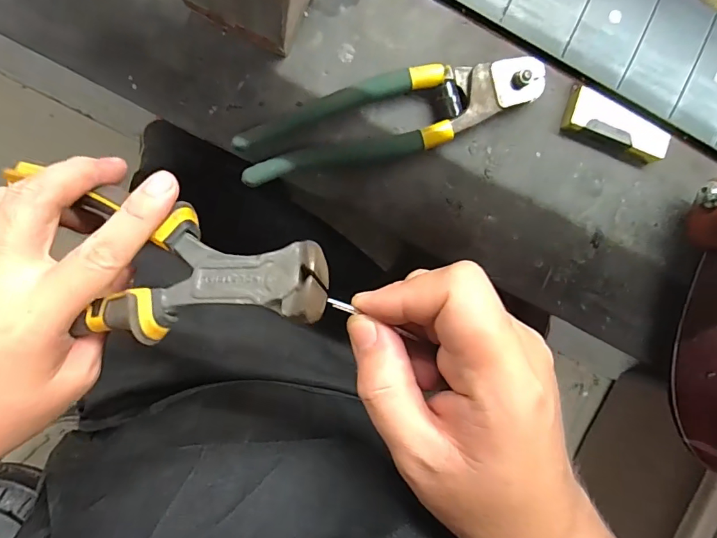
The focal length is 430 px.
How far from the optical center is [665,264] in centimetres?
29.8

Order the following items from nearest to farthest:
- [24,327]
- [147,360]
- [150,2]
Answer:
[24,327] < [150,2] < [147,360]

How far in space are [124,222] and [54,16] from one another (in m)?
0.148

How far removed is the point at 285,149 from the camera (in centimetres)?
26.6

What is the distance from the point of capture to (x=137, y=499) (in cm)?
24.4

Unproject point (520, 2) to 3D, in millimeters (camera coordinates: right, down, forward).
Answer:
(61, -100, 164)

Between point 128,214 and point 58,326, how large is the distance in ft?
0.205

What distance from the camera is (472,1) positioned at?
163mm

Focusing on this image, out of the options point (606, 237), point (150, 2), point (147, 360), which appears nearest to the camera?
point (150, 2)

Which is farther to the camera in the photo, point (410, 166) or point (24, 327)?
point (410, 166)

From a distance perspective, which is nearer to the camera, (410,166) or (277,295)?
(277,295)

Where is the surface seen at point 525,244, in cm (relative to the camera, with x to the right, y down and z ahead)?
(11.1, -1.6, 28.9)

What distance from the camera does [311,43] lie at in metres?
0.272

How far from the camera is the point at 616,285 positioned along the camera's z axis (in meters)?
0.297

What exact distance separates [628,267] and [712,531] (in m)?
0.717

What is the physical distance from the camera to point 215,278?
8.63 inches

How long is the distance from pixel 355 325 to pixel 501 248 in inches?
5.63

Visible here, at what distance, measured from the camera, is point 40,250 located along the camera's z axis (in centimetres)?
21.1

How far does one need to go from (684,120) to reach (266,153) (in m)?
0.206

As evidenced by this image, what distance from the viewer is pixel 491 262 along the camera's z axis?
28.7 cm

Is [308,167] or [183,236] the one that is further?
[308,167]

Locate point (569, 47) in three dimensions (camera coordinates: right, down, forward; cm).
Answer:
(8.1, -8.5, 16.6)
